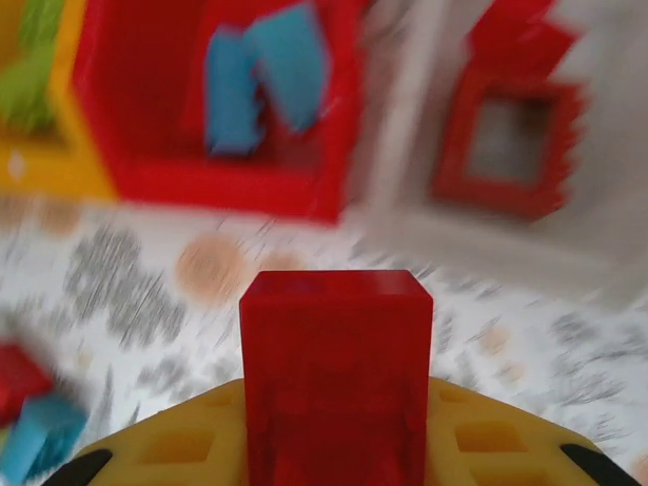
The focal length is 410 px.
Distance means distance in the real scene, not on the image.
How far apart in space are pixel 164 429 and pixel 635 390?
232mm

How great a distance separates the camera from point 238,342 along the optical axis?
23.2 centimetres

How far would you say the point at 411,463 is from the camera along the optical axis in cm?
5.8

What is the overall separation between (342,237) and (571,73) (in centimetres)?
15.7

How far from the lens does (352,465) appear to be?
6.8cm

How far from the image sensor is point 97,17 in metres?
0.181

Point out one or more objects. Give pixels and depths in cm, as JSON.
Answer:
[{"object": "red brick", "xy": [336, 381], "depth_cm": 6.6}]

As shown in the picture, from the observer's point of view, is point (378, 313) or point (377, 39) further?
point (377, 39)

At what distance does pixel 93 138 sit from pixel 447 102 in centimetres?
18.5

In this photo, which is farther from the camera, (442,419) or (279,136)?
(279,136)

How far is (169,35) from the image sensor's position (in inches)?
9.03

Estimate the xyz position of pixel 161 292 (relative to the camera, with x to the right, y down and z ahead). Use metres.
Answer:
(-0.095, 0.029, 0.242)

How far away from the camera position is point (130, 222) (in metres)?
0.250

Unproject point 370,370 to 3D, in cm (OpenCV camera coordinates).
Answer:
(0.7, 2.0, 6.6)

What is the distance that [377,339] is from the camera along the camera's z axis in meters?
0.066

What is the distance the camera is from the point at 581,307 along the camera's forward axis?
21.2 centimetres
